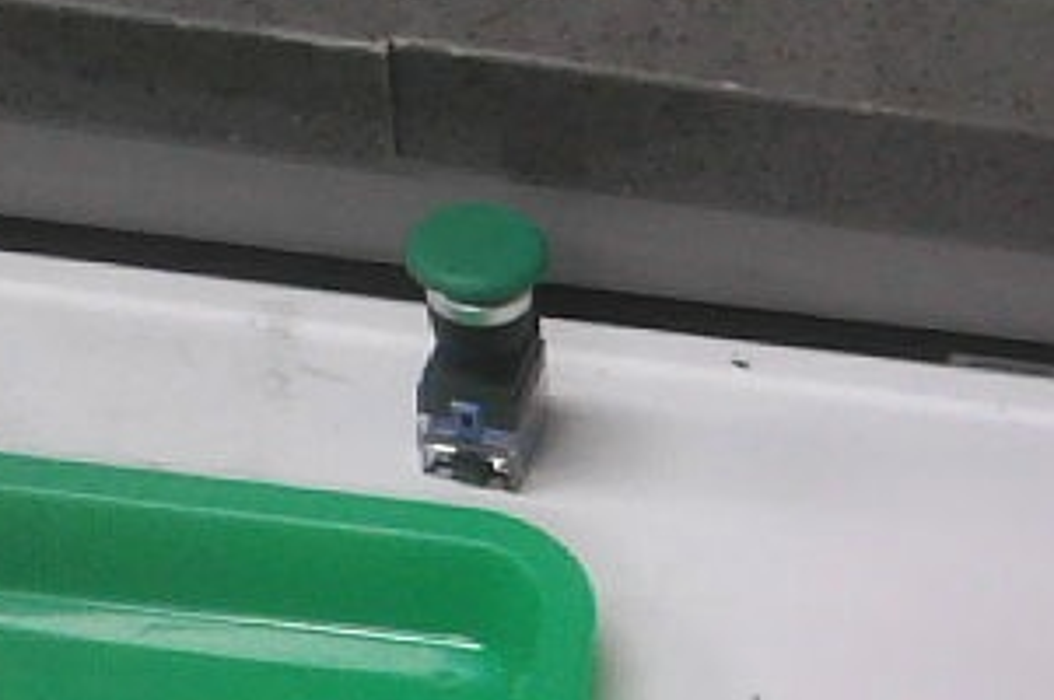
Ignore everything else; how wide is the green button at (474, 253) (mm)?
37 millimetres
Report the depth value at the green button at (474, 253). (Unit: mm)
467 millimetres
